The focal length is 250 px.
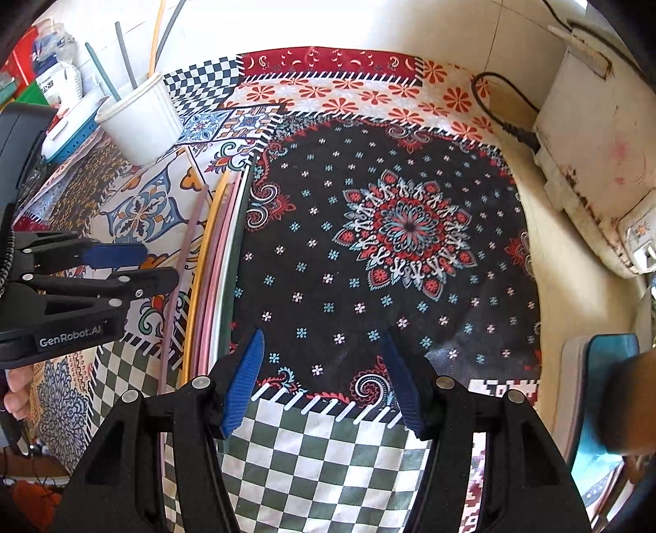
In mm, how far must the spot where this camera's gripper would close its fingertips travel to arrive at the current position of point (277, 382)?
40

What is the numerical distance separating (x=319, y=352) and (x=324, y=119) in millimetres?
225

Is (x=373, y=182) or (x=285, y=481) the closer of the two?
(x=285, y=481)

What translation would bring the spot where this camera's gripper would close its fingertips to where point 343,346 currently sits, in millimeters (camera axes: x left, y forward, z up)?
(-12, 14, -8)

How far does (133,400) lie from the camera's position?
0.184 ft

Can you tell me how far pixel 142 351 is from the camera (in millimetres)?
146

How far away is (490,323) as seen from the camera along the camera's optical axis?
0.140m

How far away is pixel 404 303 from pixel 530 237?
141mm

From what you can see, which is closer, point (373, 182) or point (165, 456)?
point (165, 456)

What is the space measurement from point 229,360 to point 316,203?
0.133 metres

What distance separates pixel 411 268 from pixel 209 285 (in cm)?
13.6

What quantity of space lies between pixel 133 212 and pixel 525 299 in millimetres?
359

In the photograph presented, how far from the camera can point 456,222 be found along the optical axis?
0.171m

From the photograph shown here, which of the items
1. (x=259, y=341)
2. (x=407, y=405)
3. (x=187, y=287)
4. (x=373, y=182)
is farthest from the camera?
(x=373, y=182)

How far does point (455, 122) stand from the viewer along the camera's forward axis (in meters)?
0.226

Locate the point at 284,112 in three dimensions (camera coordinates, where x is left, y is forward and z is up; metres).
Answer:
(0.040, 0.242, 0.177)

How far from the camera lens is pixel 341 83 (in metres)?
0.266

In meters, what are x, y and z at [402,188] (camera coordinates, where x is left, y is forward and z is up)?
(-0.065, 0.187, 0.065)

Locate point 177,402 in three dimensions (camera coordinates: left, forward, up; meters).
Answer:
(0.044, 0.061, -0.040)

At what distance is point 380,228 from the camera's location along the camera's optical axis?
0.569 ft

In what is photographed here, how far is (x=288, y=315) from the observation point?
0.153m

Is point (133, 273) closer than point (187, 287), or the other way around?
point (133, 273)

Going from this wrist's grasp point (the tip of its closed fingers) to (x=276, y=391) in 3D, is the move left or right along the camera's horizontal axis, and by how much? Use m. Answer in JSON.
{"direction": "left", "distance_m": 0.027}

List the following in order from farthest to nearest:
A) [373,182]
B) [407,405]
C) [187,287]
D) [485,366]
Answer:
[373,182] → [187,287] → [485,366] → [407,405]

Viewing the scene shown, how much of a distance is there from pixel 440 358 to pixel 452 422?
0.291ft

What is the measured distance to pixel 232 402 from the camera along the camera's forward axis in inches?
2.79

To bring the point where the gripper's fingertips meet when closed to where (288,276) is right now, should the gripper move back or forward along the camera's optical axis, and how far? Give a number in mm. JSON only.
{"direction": "forward", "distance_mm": 34}
